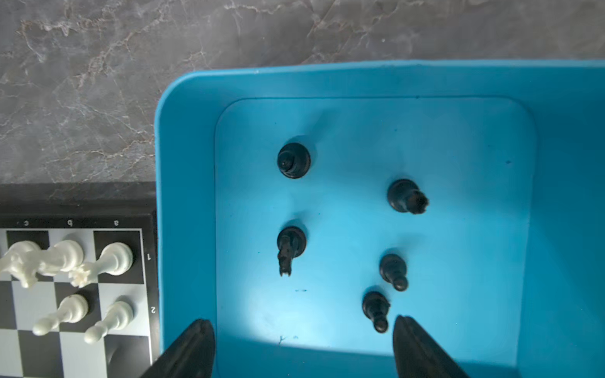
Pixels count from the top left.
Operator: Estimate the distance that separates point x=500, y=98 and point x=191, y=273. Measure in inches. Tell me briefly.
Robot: Point x=500, y=98 and point x=191, y=273 sit about 7 in from each other.
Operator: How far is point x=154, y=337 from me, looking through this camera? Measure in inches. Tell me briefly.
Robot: The photo places point x=154, y=337 at a depth of 6 in.
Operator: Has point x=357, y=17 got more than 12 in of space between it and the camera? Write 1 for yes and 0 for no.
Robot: 0
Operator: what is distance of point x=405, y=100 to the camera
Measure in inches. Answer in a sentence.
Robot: In this image, the depth of point x=405, y=100 is roughly 6 in.
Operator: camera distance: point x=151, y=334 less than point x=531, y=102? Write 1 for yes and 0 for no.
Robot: 0
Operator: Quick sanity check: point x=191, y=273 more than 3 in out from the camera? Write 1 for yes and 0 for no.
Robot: 1
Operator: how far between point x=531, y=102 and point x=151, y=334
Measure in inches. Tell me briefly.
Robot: The distance separating point x=531, y=102 and point x=151, y=334 is roughly 10 in.
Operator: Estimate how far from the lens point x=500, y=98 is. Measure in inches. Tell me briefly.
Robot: The camera is separated from point x=500, y=98 by 5 in.
